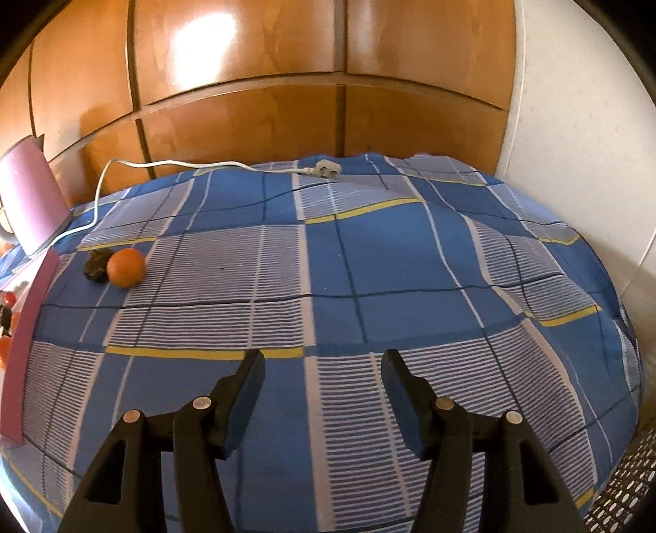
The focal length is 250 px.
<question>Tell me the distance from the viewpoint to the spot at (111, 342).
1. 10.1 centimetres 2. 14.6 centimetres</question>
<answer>2</answer>
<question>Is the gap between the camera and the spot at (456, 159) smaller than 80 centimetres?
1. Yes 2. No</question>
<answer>1</answer>
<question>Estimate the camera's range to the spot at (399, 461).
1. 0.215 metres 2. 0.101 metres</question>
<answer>2</answer>
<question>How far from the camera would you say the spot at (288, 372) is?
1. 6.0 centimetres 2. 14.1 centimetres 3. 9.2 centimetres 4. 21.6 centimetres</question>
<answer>2</answer>
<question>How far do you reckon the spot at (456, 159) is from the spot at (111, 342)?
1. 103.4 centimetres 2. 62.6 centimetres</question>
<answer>2</answer>
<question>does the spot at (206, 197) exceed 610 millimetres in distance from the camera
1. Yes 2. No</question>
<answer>2</answer>
